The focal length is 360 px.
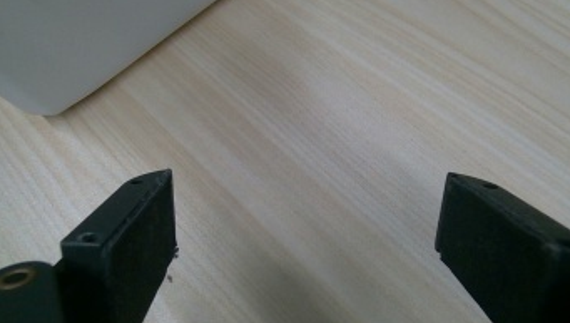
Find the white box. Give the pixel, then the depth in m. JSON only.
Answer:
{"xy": [84, 20], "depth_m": 0.129}

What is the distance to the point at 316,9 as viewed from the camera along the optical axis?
0.179 m

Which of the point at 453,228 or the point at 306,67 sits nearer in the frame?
the point at 453,228

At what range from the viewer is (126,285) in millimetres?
70

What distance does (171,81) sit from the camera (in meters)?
0.164

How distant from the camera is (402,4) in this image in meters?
0.180

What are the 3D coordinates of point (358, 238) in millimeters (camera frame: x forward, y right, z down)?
(140, 28, 30)

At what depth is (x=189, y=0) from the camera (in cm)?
16.0

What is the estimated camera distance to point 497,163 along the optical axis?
15.1 cm

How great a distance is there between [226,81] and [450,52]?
4.09 inches

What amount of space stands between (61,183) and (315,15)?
0.138 m

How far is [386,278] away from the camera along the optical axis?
135 mm

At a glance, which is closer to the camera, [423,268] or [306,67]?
[423,268]

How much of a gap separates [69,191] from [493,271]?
15.0 centimetres

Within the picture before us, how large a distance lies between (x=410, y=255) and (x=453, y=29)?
10.9 centimetres

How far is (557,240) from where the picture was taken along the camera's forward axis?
6.6 centimetres

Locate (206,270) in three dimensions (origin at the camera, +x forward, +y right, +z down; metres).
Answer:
(0.135, -0.030, 0.041)

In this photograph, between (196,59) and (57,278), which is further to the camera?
(196,59)
